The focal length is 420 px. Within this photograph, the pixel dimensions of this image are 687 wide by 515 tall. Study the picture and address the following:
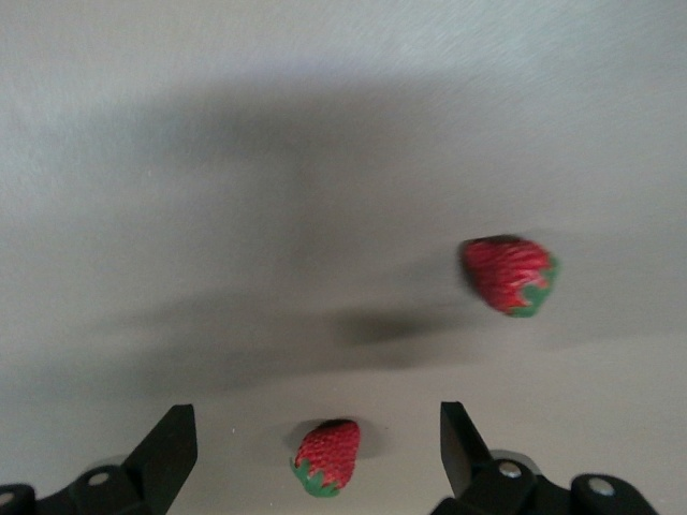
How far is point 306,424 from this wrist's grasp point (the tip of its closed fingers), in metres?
0.073

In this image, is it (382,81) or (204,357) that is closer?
(382,81)

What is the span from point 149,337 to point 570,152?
212mm

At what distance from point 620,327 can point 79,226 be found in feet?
0.833

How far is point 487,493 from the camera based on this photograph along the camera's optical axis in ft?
0.311

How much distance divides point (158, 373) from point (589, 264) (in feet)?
0.720

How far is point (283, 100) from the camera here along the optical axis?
0.532ft

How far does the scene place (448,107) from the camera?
15.8 centimetres

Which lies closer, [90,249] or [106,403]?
[90,249]

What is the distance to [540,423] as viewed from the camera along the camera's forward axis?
21.5 cm

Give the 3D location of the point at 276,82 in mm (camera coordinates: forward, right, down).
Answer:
(160, -27, -68)

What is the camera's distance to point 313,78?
0.158 meters

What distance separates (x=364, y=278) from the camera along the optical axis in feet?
0.623

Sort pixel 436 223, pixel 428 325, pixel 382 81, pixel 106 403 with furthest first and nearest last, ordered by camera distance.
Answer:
pixel 106 403 → pixel 428 325 → pixel 436 223 → pixel 382 81

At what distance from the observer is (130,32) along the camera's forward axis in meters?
0.156

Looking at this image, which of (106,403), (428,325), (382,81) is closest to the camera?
(382,81)

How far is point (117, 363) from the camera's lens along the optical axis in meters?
0.221

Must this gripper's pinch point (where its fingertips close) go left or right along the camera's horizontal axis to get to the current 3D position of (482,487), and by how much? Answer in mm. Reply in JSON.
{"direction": "right", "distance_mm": 43}

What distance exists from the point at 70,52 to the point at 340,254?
134mm

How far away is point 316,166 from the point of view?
17.1cm

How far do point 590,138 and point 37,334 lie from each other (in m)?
0.277

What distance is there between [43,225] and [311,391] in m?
0.152

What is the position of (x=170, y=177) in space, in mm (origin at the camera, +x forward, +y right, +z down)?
(178, -76, -35)

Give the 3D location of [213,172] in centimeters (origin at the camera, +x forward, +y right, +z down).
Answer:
(17.6, -5.6, -3.7)

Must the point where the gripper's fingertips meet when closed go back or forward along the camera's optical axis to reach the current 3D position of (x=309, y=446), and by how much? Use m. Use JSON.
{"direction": "forward", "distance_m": 0.050}

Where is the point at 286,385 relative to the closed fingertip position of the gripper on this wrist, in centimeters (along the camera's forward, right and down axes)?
(5.5, -2.1, 0.7)

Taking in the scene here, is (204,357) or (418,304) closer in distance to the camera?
(418,304)
